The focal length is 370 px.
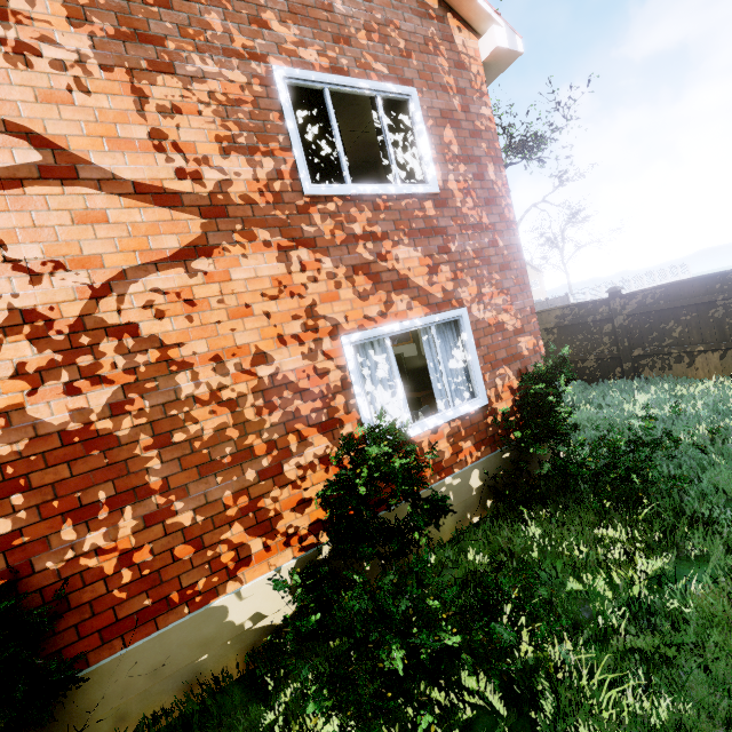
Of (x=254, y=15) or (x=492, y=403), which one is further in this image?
(x=492, y=403)

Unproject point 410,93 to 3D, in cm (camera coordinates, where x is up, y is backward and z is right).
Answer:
(362, -486, 58)

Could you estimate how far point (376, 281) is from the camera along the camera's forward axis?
4449mm

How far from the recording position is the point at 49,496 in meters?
2.86

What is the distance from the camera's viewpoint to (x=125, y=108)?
3273mm

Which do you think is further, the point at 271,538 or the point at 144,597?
the point at 271,538

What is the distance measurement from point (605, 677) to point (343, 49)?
21.5 feet

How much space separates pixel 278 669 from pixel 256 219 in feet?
12.2

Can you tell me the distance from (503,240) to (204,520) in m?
5.41

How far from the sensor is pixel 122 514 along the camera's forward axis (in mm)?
3080

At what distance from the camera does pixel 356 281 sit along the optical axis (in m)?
4.31

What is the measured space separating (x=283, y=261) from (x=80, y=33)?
8.07 feet

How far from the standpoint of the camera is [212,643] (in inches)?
132

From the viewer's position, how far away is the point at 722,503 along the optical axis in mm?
4047

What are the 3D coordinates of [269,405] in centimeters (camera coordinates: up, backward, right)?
(-40, -373, -98)

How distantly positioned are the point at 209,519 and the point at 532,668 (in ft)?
9.55

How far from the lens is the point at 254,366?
3.68 meters

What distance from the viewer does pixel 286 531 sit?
373cm

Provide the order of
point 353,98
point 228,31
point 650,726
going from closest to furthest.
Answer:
point 650,726 < point 228,31 < point 353,98

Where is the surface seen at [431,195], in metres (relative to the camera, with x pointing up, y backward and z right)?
(2.32, -4.96, 0.89)

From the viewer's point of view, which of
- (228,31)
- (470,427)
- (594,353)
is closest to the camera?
(228,31)

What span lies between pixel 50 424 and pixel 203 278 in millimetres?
1711

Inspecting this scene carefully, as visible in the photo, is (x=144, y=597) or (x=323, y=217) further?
(x=323, y=217)
